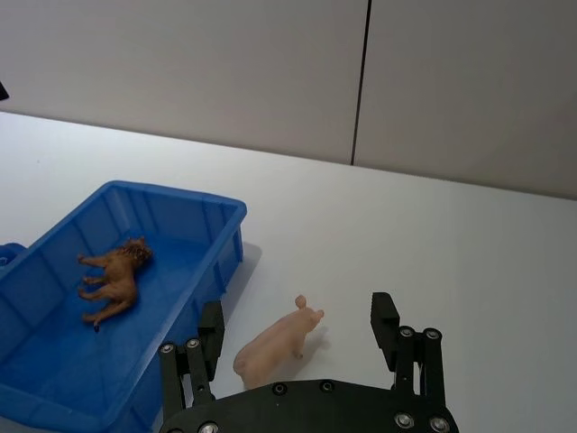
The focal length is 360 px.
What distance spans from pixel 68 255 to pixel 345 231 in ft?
1.043

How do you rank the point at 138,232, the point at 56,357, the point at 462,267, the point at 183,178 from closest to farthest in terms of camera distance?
the point at 56,357 → the point at 462,267 → the point at 138,232 → the point at 183,178

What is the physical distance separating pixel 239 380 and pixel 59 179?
1.490ft

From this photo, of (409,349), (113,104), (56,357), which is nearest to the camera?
(409,349)

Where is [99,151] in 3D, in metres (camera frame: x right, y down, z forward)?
(-0.331, -0.117, 0.622)

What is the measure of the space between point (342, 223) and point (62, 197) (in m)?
0.414

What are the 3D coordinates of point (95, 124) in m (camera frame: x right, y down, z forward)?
(-0.384, -0.185, 0.705)

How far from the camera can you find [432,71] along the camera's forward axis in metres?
0.465

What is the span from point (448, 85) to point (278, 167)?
0.269m

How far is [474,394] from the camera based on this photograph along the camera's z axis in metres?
0.299

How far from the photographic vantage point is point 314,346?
1.097 ft

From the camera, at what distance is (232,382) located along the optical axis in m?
0.309

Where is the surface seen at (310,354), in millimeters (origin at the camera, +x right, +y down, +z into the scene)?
(22, 127, 328)

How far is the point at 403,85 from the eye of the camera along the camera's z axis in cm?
48.7

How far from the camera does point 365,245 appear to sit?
43.8 cm

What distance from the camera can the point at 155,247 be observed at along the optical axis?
429 mm

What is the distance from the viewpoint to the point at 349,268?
41.1 centimetres

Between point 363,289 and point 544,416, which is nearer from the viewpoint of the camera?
point 544,416

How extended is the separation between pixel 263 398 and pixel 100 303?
0.318 metres

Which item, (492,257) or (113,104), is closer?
(492,257)

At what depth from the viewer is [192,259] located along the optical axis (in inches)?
16.39

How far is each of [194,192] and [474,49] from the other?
1.252 ft

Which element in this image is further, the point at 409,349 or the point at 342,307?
the point at 342,307
